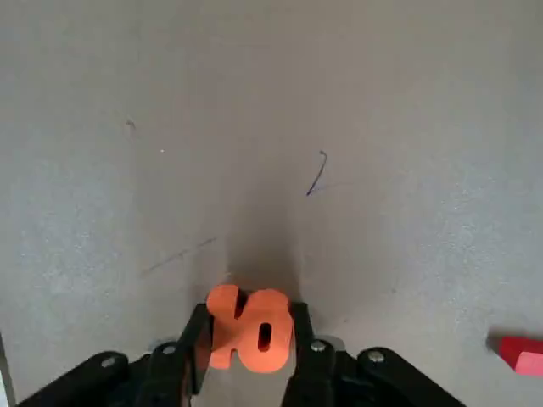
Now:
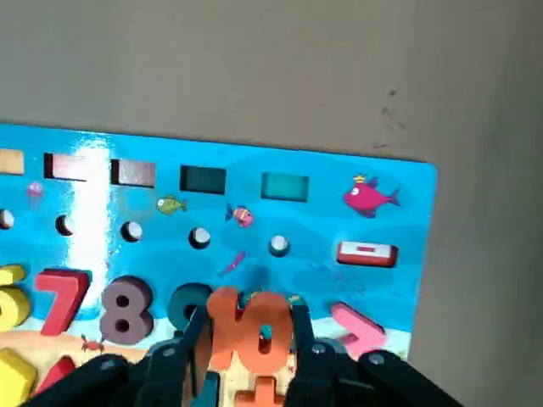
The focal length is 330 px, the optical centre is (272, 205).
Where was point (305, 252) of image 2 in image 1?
out of view
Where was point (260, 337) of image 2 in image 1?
moved
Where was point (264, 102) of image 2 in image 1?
out of view
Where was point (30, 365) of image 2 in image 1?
out of view
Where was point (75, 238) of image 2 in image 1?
out of view
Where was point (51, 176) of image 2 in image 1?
out of view
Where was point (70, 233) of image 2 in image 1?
out of view
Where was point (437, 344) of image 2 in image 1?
out of view
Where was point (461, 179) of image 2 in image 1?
[13, 277]
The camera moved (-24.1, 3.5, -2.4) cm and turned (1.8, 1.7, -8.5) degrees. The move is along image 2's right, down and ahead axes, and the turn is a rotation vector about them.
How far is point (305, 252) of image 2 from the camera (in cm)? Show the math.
Same point in image 1: out of view, so can't triangulate
Estimated depth ≈ 18.6 cm
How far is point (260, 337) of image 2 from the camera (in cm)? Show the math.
Same point in image 1: it moved, so can't triangulate
Estimated depth ≈ 14.7 cm
